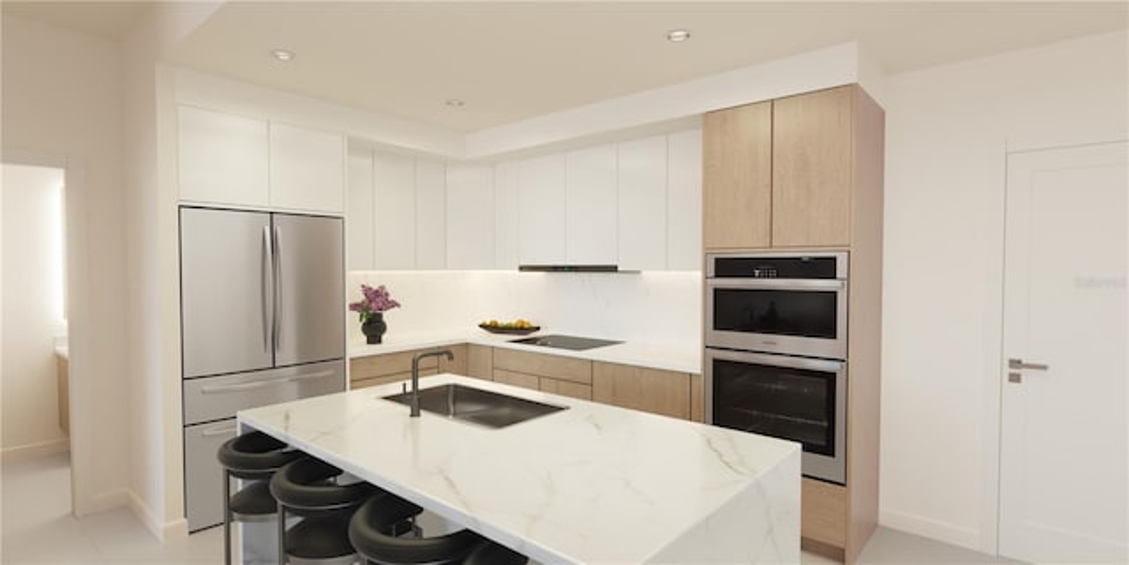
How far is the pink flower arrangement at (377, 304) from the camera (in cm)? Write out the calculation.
Opposite edges: (348, 309), (390, 292)
Real size: about 32.7 cm
Size in pixels = sqrt((390 - 348)^2 + (309 - 292)^2) = 45 px
Focal length: about 590 px
Distance = focal length * real size / size in pixels = 590 * 32.7 / 45 = 428.7 cm
